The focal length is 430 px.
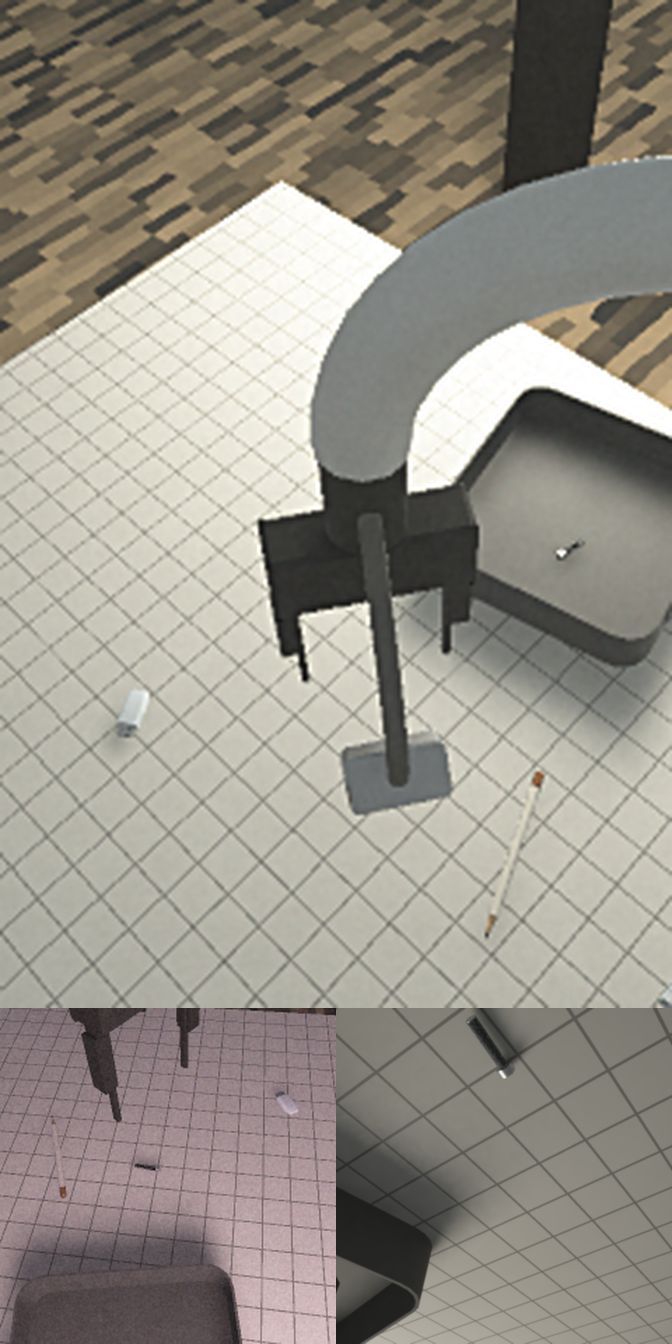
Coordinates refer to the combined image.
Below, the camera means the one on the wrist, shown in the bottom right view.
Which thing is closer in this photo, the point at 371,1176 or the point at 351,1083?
the point at 351,1083

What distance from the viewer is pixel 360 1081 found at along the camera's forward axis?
24.6cm

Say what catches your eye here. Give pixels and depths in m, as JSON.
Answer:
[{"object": "bolt", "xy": [490, 1048], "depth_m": 0.217}]

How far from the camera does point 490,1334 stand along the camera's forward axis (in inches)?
17.82

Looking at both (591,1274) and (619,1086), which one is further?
(591,1274)

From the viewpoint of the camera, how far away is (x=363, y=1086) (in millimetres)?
248

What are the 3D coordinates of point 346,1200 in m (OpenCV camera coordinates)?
(-0.108, 0.017, 0.307)

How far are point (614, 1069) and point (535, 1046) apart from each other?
1.75 inches

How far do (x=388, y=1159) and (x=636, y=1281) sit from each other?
23.3cm

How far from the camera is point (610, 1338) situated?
44.8cm

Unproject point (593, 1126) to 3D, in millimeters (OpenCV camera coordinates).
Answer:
(54, -30, 255)

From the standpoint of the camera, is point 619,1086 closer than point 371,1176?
Yes

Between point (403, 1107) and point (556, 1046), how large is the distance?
9.6cm

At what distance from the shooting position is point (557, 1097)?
0.243 m

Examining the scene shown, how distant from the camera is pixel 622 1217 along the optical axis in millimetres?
311

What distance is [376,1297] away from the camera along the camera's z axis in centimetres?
39.6

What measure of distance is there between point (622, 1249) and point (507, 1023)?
20.6cm

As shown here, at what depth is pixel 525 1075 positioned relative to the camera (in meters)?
0.234
